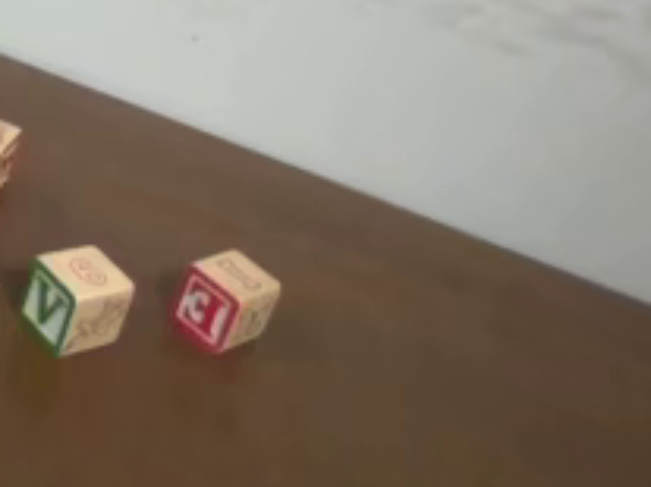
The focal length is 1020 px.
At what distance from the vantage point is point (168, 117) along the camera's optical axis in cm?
63.6

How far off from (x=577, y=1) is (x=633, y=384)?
0.21 metres

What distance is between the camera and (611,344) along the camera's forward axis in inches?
23.98

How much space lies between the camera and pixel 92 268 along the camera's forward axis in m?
0.40

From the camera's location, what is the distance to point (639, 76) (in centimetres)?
61.7

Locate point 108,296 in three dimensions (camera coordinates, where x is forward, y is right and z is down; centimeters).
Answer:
(39.0, -8.4, 2.1)

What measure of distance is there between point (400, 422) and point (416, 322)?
3.63 inches

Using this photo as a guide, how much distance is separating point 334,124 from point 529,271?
0.14m

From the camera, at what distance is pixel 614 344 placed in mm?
611

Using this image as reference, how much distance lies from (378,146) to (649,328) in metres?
0.18

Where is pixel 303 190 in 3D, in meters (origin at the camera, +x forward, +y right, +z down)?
(0.620, -0.015, -0.032)

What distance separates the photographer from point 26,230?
0.46 meters

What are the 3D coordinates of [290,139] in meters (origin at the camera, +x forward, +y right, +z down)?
(0.642, -0.023, -0.064)

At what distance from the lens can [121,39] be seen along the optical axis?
0.62m

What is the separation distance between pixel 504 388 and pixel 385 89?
0.650 ft

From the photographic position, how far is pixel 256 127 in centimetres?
63.9

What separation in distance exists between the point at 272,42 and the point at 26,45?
0.15 m

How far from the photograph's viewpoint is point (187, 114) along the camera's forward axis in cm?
63.7
